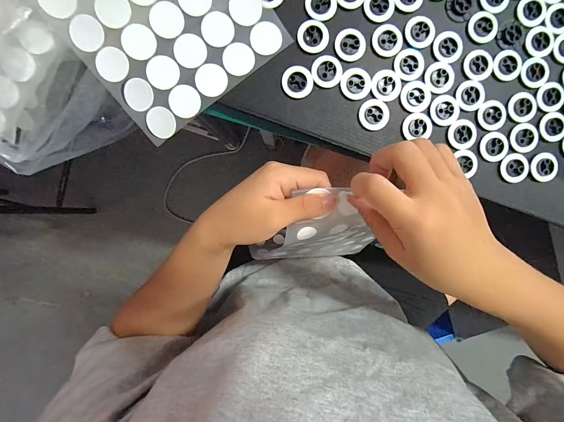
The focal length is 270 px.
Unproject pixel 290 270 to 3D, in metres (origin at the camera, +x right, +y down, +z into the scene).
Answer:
(0.015, 0.085, 0.395)

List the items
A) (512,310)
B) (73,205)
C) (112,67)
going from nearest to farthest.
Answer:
(512,310)
(112,67)
(73,205)

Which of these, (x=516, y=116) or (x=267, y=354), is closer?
(x=267, y=354)

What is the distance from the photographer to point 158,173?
1.044m

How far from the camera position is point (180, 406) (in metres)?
0.183

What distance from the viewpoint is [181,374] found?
20.4cm

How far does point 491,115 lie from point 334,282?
269 mm

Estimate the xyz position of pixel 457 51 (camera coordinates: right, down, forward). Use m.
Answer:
(0.166, -0.150, 0.240)

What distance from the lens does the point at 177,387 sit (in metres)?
0.194

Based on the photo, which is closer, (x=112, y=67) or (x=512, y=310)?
(x=512, y=310)

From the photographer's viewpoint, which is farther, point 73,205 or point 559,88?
point 73,205

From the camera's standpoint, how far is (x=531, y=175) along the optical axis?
0.255 meters

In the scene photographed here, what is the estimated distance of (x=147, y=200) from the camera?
3.426 ft

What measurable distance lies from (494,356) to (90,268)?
1.282 m

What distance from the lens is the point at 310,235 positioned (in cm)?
23.9

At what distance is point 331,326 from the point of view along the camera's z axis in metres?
0.248

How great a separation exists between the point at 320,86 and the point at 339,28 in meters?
0.054

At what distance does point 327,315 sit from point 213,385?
123 mm

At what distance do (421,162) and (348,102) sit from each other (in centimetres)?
11.0

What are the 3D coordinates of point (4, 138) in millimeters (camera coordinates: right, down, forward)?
(-267, -71, 276)

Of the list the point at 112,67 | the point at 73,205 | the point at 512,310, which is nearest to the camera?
the point at 512,310

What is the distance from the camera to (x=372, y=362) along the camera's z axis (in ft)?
0.722

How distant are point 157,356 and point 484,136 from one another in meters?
0.369
